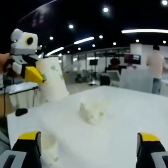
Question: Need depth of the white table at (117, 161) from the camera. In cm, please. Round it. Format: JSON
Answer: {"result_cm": 18}

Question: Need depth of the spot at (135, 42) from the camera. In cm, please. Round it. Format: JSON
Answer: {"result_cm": 427}

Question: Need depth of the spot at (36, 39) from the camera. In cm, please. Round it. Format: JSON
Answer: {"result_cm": 22}

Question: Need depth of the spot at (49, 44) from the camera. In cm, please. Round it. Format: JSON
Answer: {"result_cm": 529}

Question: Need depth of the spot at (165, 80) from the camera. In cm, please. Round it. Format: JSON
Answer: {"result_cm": 201}

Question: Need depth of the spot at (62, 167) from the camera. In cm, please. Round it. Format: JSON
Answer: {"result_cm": 17}

